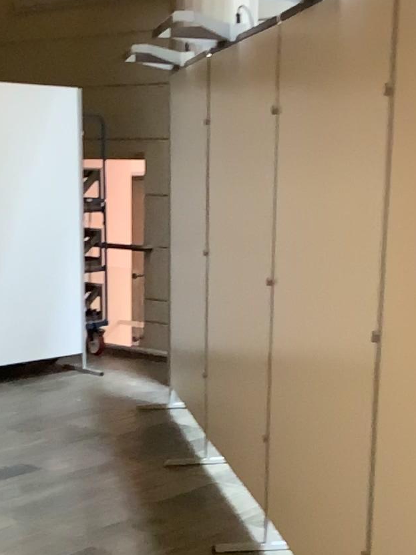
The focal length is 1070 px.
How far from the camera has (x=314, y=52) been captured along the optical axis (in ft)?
11.1

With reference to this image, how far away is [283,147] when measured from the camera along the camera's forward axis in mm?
3752

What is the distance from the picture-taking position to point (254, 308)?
422 cm

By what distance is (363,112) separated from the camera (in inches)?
114

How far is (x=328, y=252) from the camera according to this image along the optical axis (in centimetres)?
320

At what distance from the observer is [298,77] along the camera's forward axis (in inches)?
141

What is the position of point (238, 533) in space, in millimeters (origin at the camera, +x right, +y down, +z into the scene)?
(127, 1035, 4247)

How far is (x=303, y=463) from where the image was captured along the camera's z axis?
11.4 ft

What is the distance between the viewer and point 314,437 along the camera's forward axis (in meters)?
3.35

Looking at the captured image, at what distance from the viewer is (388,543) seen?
2.66 m
